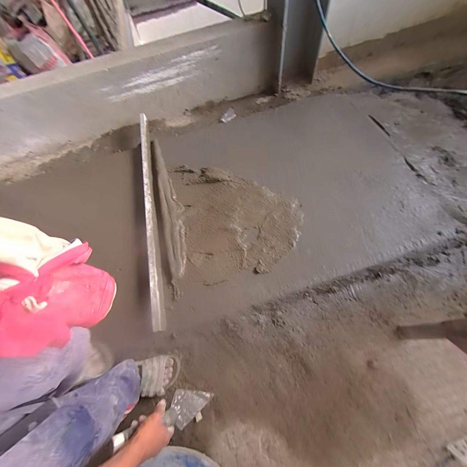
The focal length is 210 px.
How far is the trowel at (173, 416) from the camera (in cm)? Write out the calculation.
Edge pixels: (113, 453), (200, 390)
Physical span ~ 26.4 cm
Span in pixels = sqrt((200 - 113)**2 + (453 - 390)**2) = 107 px
Depth = focal length * physical span / span in pixels = 210 * 26.4 / 107 = 51.8 cm
